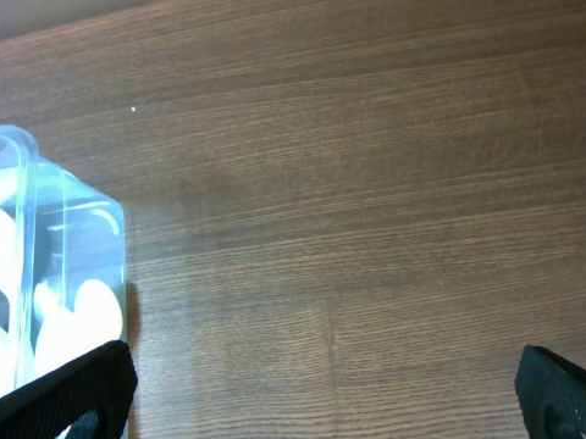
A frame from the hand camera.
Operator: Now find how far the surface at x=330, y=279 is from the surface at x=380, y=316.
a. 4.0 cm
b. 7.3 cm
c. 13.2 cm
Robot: a
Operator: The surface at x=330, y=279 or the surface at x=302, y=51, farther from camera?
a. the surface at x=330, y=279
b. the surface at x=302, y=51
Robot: b
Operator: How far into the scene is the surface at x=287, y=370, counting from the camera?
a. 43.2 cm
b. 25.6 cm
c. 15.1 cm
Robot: b
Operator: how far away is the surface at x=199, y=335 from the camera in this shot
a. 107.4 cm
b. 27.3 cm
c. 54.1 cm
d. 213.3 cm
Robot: b
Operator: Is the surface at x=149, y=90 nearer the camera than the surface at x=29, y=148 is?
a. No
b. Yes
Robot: a
